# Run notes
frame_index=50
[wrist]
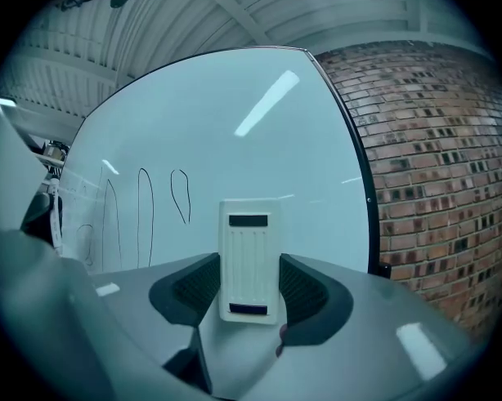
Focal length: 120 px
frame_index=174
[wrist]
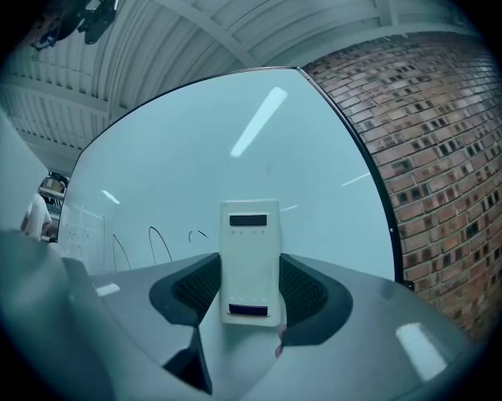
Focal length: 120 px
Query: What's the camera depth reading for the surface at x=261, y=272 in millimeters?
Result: 90 millimetres
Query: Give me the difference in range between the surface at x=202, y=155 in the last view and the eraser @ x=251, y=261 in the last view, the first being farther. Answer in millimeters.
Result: 81 millimetres
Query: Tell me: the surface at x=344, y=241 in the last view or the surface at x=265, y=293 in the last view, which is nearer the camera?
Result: the surface at x=265, y=293 in the last view
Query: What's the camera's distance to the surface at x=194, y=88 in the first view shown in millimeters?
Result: 187 millimetres
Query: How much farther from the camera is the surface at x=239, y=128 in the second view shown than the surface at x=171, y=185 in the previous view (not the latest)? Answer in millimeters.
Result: 36 millimetres
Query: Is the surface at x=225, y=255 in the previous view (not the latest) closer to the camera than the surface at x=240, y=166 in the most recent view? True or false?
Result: true
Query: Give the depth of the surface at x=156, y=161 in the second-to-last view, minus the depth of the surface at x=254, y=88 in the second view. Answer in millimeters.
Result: -72 millimetres
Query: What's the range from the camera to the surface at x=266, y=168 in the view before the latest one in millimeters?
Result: 146 millimetres
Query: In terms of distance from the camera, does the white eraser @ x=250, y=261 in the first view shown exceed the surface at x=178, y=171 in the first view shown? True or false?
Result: false
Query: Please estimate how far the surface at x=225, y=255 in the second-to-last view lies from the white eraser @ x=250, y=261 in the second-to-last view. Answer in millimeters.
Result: 21 millimetres
